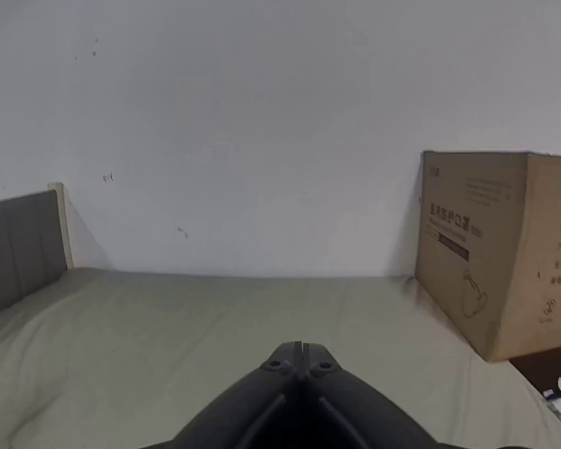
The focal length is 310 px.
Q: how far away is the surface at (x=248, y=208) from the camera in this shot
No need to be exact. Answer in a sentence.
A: In this image, the depth of the surface at (x=248, y=208) is roughly 1162mm.
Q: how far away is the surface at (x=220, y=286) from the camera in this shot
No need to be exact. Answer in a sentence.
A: In this image, the depth of the surface at (x=220, y=286) is roughly 1082mm.
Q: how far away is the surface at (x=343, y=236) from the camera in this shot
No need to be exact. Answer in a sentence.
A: In this image, the depth of the surface at (x=343, y=236) is roughly 1164mm.
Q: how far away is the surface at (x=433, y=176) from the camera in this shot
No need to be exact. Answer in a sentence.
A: In this image, the depth of the surface at (x=433, y=176) is roughly 995mm.
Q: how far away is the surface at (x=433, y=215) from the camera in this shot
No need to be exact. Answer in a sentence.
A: In this image, the depth of the surface at (x=433, y=215) is roughly 1002mm.
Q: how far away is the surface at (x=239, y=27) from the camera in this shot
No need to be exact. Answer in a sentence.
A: In this image, the depth of the surface at (x=239, y=27) is roughly 1014mm.
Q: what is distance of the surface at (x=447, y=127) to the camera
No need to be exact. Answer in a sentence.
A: The depth at the surface at (x=447, y=127) is 1042mm.
